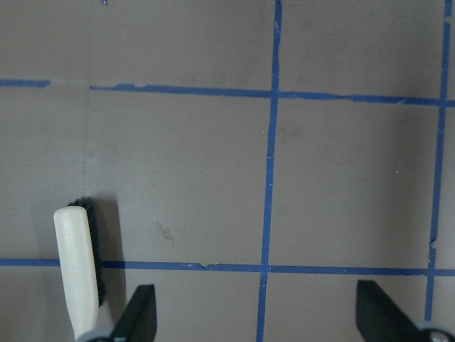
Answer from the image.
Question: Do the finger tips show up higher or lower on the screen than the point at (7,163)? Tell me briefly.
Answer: In the shot, the finger tips appear lower than the point at (7,163).

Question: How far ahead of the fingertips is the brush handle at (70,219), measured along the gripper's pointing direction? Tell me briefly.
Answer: About 23.1 cm, forward only.

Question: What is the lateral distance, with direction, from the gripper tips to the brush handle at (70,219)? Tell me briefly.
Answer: Close to 20.2 cm to the left.

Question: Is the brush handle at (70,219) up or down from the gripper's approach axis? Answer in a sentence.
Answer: Move the gripper down.

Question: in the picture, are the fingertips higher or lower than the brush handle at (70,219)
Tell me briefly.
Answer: The fingertips are lower in the picture.

